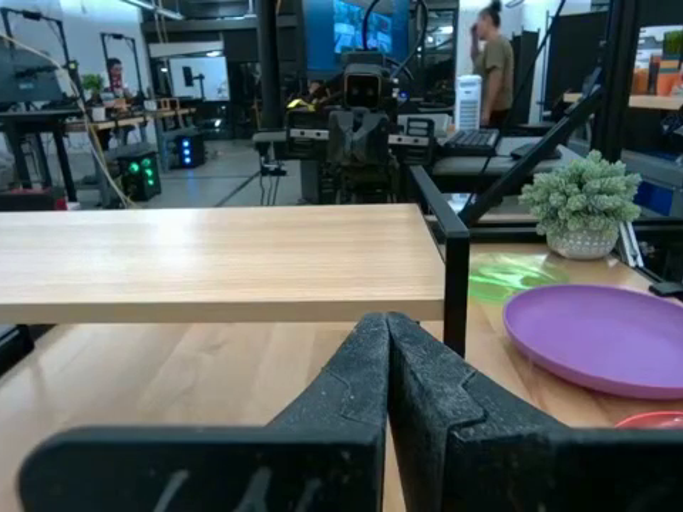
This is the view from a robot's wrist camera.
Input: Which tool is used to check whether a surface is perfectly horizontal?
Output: A spirit level
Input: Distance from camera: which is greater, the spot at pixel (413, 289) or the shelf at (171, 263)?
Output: the shelf at (171, 263)
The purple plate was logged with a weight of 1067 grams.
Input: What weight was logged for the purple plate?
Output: 1067 grams
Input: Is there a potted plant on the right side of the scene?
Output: Yes, a green plant in a pale pot sits on the right.
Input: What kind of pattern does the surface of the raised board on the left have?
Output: Light wood grain
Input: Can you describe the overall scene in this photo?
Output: A black gripper reaches over a wooden table that holds a raised wooden board, a potted plant and some colourful round items. Behind it is a busy workshop or lab with desks, screens, computers and other equipment. A couple of people can be seen in the background.
